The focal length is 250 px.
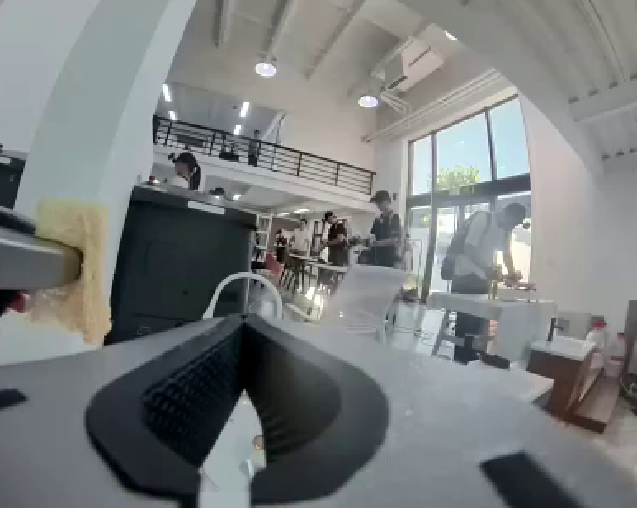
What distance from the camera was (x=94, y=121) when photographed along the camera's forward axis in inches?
13.30

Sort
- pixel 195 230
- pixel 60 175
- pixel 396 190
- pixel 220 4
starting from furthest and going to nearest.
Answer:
pixel 396 190, pixel 220 4, pixel 195 230, pixel 60 175

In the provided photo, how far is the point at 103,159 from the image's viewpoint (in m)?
0.367

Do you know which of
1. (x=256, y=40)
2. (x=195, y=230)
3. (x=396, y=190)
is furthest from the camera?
(x=396, y=190)

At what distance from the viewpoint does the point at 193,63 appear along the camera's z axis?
422.4 centimetres

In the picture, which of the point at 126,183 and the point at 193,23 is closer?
the point at 126,183

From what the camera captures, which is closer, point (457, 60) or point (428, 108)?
point (457, 60)

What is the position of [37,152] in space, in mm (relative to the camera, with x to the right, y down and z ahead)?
(-598, -184, 281)

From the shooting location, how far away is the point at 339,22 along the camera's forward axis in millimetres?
3956

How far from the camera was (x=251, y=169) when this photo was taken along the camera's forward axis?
19.288 ft

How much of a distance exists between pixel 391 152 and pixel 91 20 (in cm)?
743.7

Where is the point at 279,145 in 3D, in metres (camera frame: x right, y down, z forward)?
(-0.932, -2.802, 5.995)

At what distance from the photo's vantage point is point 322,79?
19.031 ft

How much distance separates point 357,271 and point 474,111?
5492mm

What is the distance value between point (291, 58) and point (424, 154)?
4276mm

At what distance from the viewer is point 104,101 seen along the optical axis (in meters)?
0.339

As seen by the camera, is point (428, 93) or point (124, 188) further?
point (428, 93)

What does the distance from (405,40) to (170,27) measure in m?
5.483

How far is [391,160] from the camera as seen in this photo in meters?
6.817

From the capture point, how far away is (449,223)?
18.007ft

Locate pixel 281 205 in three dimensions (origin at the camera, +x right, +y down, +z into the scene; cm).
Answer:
(-103.4, -137.8, 697.7)

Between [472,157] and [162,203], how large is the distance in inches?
232.98

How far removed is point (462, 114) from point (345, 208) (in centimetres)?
393.4
